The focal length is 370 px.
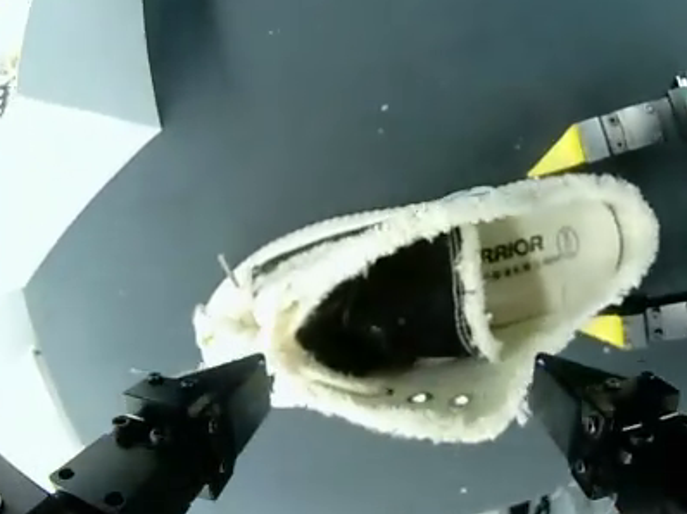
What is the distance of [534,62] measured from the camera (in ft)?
0.581

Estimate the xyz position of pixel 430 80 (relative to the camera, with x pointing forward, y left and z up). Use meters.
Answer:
(0.198, -0.050, 0.107)

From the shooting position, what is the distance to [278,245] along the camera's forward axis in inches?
8.60

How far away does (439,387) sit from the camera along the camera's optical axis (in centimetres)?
14.4

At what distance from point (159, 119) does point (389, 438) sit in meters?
0.300

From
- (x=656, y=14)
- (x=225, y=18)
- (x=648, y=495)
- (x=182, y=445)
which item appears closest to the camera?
(x=648, y=495)

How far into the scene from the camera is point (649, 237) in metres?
0.132

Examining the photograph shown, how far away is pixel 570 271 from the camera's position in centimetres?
16.4

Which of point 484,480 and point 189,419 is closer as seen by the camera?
point 189,419

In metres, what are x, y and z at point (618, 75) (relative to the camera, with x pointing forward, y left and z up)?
(0.160, -0.170, 0.115)

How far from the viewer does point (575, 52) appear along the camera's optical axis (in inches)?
6.59

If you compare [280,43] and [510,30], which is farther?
[280,43]

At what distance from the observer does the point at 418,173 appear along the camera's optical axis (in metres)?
0.206

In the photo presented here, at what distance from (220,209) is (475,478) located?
0.265m

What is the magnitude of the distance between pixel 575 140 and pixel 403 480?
0.823ft

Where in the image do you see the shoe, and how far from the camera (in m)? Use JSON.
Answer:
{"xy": [423, 311], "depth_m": 0.189}

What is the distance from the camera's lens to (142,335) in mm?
289

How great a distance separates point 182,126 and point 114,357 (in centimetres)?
23.5
